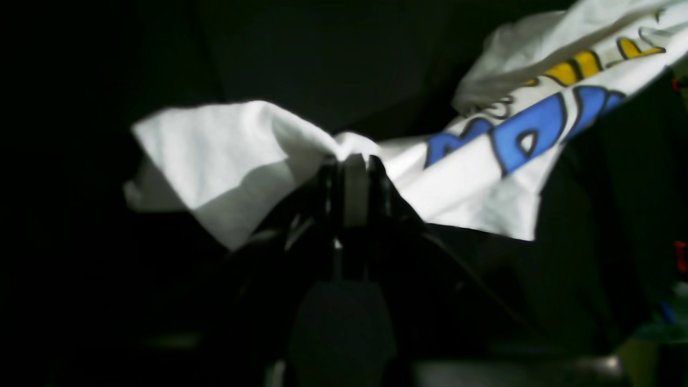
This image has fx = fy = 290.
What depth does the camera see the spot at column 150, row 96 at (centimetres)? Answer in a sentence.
Measured from the camera, the spot at column 150, row 96 is 25.0 centimetres away.
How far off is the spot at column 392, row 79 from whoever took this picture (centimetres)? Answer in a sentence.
The spot at column 392, row 79 appears at a camera distance of 34.1 centimetres.
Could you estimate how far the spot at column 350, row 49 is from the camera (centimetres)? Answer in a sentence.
The spot at column 350, row 49 is at a depth of 33.1 centimetres.
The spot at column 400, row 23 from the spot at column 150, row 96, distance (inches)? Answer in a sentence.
As the crow flies, the spot at column 400, row 23 to the spot at column 150, row 96 is 11.7 inches.
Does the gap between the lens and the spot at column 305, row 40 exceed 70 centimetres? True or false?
false
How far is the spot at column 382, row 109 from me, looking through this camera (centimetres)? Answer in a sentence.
The distance between the lens and the spot at column 382, row 109 is 32.6 centimetres.
